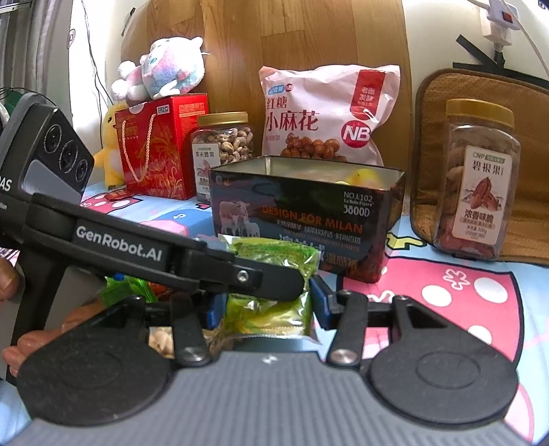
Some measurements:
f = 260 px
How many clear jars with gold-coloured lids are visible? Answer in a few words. Two jars
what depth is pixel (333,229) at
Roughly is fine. 22 cm
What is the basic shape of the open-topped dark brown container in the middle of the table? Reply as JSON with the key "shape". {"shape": "rectangular box"}
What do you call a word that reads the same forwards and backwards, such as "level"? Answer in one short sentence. It is called a palindrome.
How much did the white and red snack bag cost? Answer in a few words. Can't tell from the photo
